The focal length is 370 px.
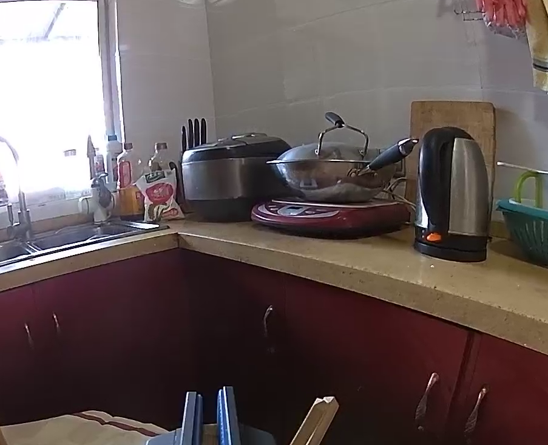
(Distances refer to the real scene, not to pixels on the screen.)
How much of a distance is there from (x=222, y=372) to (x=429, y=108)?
92.6 cm

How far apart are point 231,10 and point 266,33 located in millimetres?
272

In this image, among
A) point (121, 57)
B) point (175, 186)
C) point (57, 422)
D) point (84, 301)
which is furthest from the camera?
point (121, 57)

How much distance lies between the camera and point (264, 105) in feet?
4.81

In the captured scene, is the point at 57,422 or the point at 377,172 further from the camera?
the point at 377,172

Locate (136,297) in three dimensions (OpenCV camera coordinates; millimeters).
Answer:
(-335, 178, 849)

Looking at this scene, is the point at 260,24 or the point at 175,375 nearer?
the point at 175,375

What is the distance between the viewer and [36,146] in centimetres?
122.7

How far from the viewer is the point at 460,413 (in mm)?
441

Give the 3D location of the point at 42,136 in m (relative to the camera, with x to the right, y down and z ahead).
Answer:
(-0.876, -0.393, 1.245)

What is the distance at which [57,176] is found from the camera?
1.29 metres

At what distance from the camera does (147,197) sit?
3.786 ft

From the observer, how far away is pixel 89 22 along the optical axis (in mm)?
1366

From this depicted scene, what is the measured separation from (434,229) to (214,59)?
4.589 feet

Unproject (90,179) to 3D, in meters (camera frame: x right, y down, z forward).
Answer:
(-0.659, -0.185, 1.253)

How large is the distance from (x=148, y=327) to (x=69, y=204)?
66.9 cm

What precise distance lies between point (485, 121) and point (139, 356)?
3.618 ft

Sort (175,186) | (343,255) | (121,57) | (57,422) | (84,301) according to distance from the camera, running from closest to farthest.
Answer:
(57,422) < (343,255) < (84,301) < (175,186) < (121,57)

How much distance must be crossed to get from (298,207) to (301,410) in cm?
43.8

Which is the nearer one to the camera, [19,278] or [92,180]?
[19,278]

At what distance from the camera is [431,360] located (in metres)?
0.47

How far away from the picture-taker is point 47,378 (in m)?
0.68

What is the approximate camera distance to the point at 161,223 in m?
1.09
